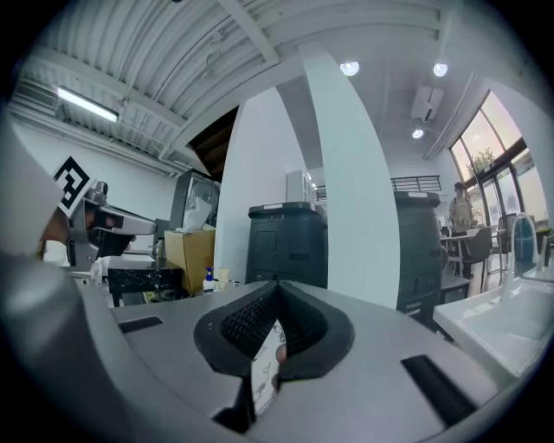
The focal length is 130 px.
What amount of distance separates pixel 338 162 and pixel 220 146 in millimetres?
2318

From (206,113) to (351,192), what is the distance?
2.050m

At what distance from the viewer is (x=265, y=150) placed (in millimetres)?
1577

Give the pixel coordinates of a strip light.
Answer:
(86,102)

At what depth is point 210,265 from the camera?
0.959 m

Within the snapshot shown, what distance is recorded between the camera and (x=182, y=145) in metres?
1.928

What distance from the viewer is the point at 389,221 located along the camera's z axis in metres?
0.308

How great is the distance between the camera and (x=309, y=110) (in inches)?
119.00

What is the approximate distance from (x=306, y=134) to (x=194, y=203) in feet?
13.360

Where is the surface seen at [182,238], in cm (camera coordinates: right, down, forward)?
(-67.2, 14.5, 79.5)

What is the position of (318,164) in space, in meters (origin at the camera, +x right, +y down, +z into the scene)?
(1.715, -2.257, 5.211)

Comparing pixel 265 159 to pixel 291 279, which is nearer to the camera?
pixel 291 279

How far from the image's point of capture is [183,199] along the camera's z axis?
151.3 cm

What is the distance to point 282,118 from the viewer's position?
2256 millimetres

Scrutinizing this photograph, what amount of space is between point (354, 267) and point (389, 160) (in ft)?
21.757

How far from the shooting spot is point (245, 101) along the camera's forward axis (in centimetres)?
124.7

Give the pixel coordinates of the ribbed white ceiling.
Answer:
(173, 52)

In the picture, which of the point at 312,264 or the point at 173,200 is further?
the point at 173,200

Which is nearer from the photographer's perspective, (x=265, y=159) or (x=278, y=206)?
(x=278, y=206)
